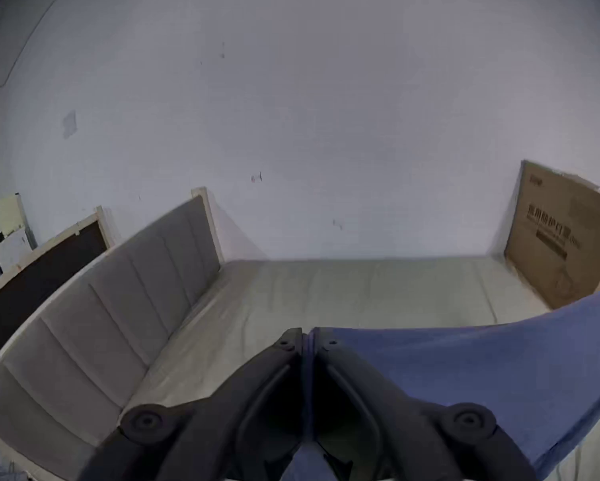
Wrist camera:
Say the depth of point x=446, y=269. Report lengths in cm. Reply in plain English.
Looking through the camera, point x=446, y=269 is about 84.5 centimetres away.

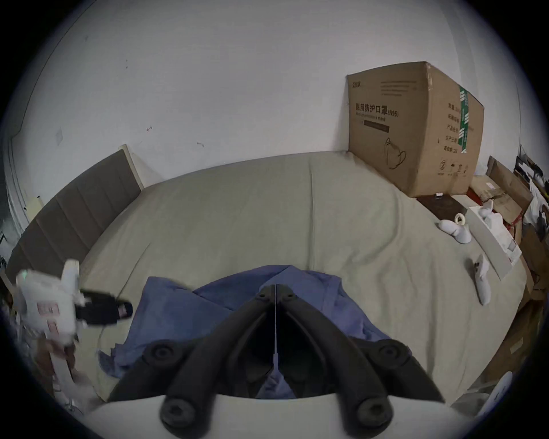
Say the depth of point x=342, y=167. Report lengths in cm. Reply in plain English.
Looking through the camera, point x=342, y=167 is about 68.2 centimetres away.

